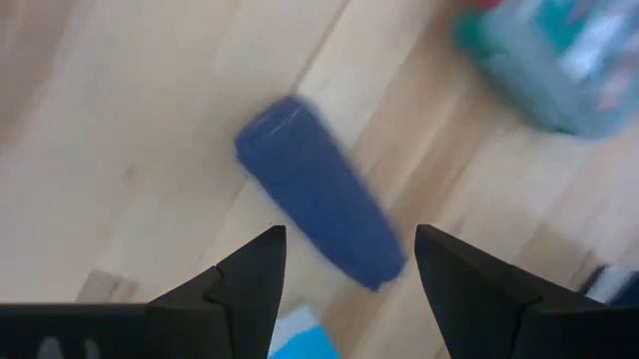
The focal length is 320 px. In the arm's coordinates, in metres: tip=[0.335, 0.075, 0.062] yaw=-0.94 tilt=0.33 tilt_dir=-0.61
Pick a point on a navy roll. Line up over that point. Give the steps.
Navy roll: at (319, 203)
Going straight down, the gripper lands at: (314, 198)
Error right in the image ≈ 0.003 m
Error up in the image ≈ -0.003 m
Image right, in the arm's axes = (cos(yaw), sin(yaw)) = (cos(-0.94), sin(-0.94)) = (0.590, -0.808)
Image up, in the arm's axes = (-sin(yaw), cos(yaw)) = (0.808, 0.590)
Move = error right × image right + error up × image up = 0.003 × (0.590, -0.808) + (-0.003) × (0.808, 0.590) = (-0.001, -0.004) m
Goal = tip + move = (0.335, 0.075) + (-0.001, -0.004) = (0.334, 0.071) m
Distance to move = √((-0.001)² + (-0.004)²) = 0.004 m
Lined up before moving (within 0.02 m)? 0.004 < 0.02, so yes
